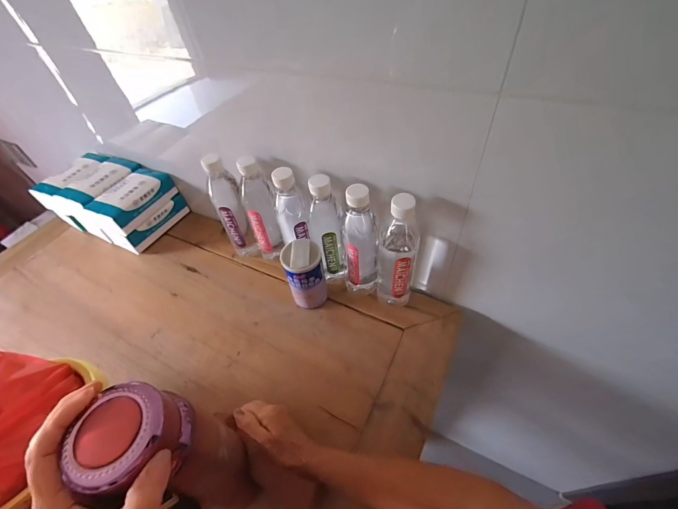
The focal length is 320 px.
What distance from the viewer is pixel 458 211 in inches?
17.09

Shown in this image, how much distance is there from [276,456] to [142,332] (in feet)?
1.200

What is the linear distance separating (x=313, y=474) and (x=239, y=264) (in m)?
0.416

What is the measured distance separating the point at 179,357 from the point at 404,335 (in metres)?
0.381

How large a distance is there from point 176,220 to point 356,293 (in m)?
0.482

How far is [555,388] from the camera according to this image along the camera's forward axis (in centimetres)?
65.0

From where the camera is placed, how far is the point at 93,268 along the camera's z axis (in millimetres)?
689

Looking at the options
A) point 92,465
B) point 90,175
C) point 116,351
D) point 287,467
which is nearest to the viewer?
point 92,465

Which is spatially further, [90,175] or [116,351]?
[90,175]

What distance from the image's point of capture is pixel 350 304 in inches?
22.82

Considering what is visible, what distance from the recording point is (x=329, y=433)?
1.491ft

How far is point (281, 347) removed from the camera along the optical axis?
21.31 inches

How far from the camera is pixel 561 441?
31.90 inches

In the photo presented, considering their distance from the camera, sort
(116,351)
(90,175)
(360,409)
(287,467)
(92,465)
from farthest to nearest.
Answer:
(90,175), (116,351), (360,409), (287,467), (92,465)

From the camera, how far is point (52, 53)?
2.024 metres

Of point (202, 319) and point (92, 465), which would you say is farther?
point (202, 319)

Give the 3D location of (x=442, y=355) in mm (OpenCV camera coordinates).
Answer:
(164, 161, 508)

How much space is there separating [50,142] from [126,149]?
969 millimetres

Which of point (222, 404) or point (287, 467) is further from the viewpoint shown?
point (222, 404)

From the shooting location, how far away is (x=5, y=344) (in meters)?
0.577

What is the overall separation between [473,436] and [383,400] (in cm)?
75.4

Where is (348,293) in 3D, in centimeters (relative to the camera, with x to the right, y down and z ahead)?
(1.7, 7.2, 58.8)

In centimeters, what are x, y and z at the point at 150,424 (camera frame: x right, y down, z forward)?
(-12.9, 11.6, 21.8)
